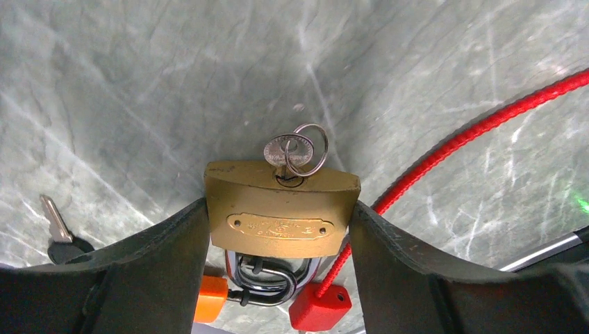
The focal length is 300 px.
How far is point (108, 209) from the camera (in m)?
0.149
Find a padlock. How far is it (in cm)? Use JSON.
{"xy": [275, 219], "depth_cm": 13.0}
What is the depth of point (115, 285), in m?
0.064
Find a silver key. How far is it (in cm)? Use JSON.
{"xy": [301, 149], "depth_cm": 12.5}
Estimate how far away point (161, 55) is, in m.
0.104
